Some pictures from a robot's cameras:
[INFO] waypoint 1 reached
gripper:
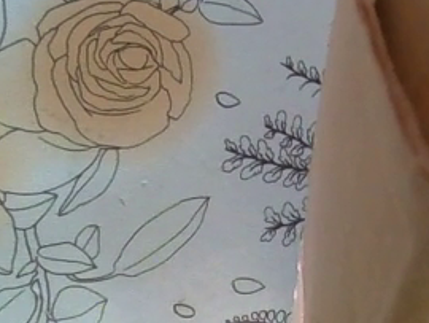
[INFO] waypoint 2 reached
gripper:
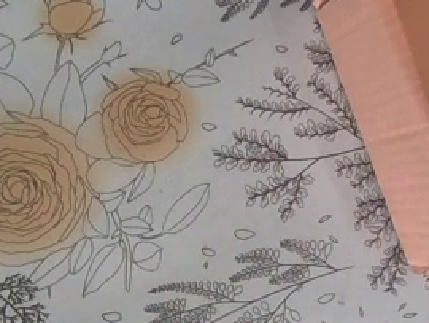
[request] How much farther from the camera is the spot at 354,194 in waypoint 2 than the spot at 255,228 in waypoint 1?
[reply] 3.7 inches
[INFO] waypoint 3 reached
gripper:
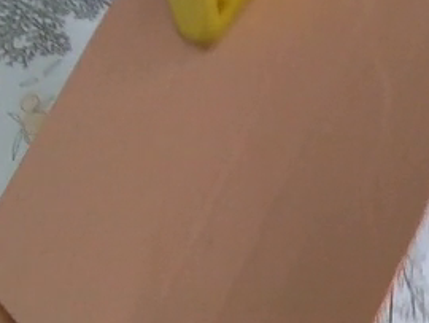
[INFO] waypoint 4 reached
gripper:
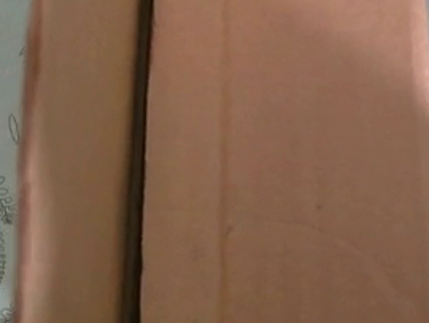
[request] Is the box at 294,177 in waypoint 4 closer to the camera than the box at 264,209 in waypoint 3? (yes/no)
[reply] yes
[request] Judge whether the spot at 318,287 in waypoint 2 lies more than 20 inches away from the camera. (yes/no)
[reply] no
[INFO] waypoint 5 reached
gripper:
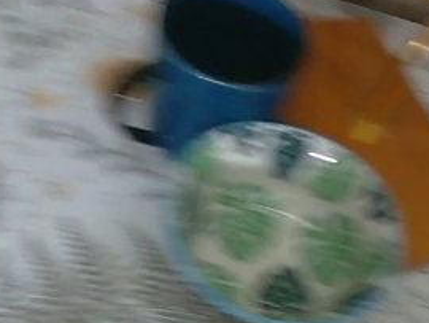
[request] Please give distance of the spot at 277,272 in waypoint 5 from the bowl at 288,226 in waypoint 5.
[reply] 1.1 inches
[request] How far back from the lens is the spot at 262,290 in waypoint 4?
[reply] 3.0 inches
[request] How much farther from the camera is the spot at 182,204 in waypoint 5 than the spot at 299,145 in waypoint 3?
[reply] 7.2 inches
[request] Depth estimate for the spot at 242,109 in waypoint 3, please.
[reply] 6.0 inches
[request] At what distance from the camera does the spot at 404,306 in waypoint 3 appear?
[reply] 8.5 inches
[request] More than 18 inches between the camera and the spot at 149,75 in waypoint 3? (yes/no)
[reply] no
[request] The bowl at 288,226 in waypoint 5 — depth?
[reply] 14.1 inches
